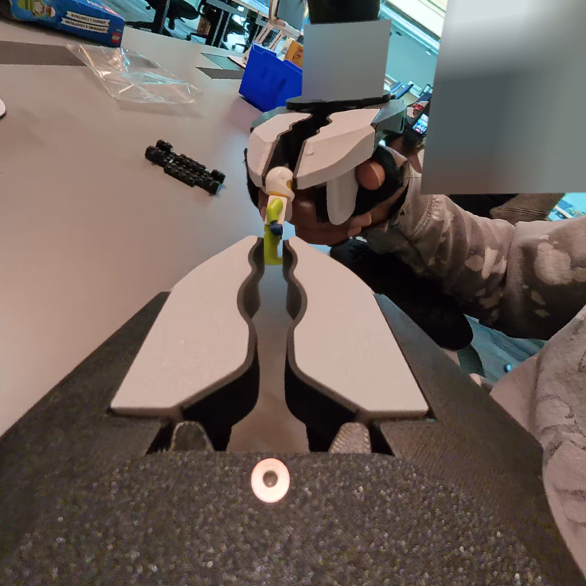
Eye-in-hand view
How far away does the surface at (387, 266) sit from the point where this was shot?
36.6 cm
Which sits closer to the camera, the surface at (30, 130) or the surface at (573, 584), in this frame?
the surface at (573, 584)
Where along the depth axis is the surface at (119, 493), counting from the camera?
4.9 cm
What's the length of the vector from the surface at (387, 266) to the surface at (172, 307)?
31.5 cm
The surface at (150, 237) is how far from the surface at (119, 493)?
22.0 cm
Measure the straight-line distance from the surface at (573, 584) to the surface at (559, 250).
36.1 cm
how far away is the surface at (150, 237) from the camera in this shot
23.7 cm
